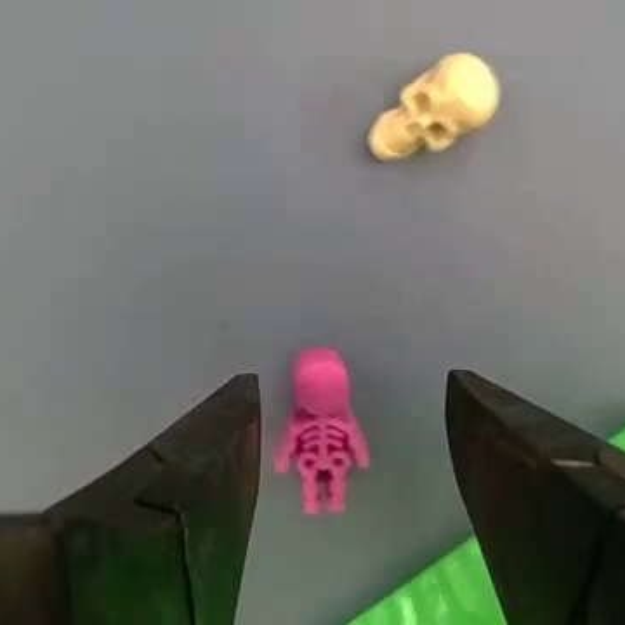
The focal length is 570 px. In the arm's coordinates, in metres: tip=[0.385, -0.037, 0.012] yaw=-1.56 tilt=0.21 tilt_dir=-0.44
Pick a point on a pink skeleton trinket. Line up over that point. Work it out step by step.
Pink skeleton trinket: pixel (325, 448)
Where the gripper would land: (345, 397)
Gap right in the picture ≈ -0.004 m
Gap up in the picture ≈ -0.011 m
Picture right, in the arm's axes = (cos(yaw), sin(yaw)) = (cos(-1.56), sin(-1.56)) = (0.011, -1.000)
Picture up, in the arm's axes = (-sin(yaw), cos(yaw)) = (1.000, 0.011)
Move = gap right × picture right + gap up × picture up = -0.004 × (0.011, -1.000) + (-0.011) × (1.000, 0.011) = (-0.011, 0.004) m
Target = tip + move = (0.385, -0.037) + (-0.011, 0.004) = (0.374, -0.033) m
Length of the move = √((-0.011)² + 0.004²) = 0.012 m
Lined up to begin with (within 0.02 m)? 0.012 < 0.02, so yes
